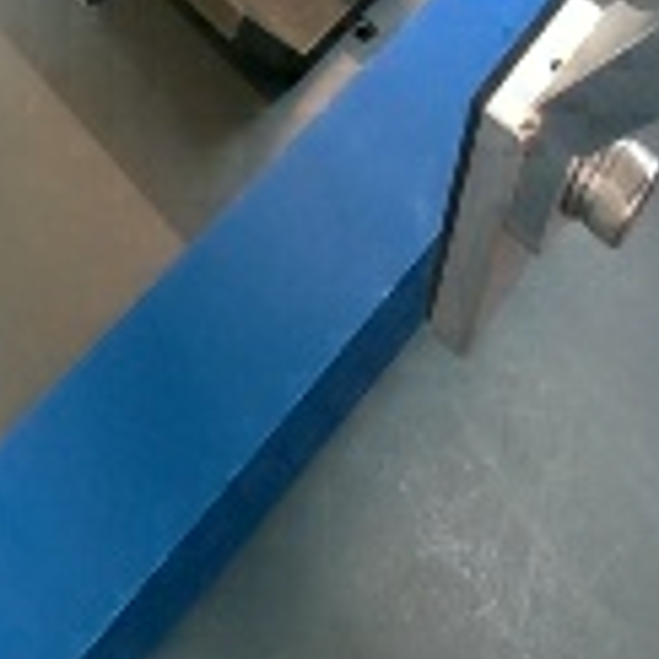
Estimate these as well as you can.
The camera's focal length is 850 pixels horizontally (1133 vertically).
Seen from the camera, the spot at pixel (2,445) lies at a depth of 16.3 centimetres.
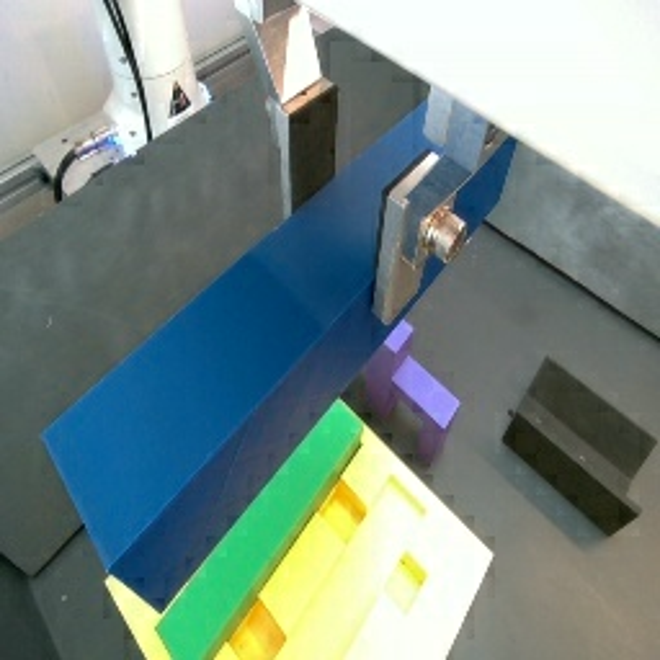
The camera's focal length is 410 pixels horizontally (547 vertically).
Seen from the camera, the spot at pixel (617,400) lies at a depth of 47.0 centimetres.
